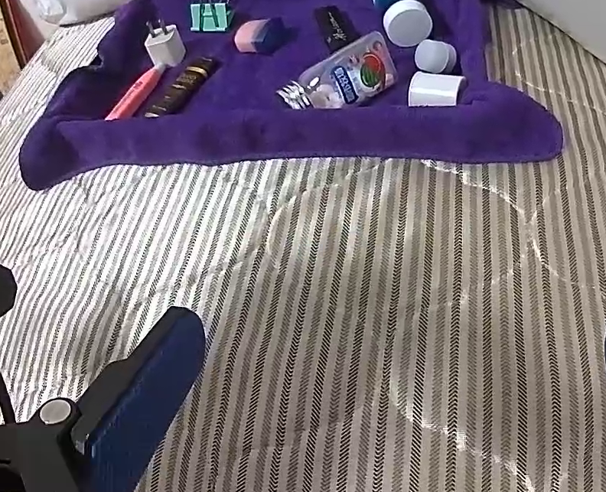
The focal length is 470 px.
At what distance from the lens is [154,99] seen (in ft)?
1.209

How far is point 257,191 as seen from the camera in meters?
0.298

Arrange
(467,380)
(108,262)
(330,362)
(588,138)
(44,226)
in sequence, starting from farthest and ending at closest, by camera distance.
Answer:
(44,226)
(108,262)
(588,138)
(330,362)
(467,380)

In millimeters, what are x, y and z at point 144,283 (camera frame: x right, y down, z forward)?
(-99, 25, 283)

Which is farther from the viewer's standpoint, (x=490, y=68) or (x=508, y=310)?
(x=490, y=68)

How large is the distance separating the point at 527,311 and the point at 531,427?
2.39 inches

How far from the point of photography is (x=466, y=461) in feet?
0.619

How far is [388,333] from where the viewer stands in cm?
23.1

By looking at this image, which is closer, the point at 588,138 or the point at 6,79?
the point at 588,138

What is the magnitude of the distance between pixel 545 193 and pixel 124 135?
0.933ft

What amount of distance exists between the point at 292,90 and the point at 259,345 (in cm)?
15.6

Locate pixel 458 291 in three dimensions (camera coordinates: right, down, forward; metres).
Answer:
(0.079, 0.025, 0.233)

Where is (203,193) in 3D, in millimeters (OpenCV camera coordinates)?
(-67, -33, 309)

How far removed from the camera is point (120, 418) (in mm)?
81

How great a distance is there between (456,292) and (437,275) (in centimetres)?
1.4

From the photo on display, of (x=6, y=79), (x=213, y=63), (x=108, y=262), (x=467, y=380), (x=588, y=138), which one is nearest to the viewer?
(x=467, y=380)

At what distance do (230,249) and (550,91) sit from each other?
24.3 cm

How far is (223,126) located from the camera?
0.948 feet

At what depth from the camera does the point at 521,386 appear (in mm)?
198

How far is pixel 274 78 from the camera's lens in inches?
13.62

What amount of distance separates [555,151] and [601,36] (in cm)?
11.7

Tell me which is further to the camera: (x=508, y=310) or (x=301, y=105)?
(x=301, y=105)

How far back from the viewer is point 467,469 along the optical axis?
187 millimetres
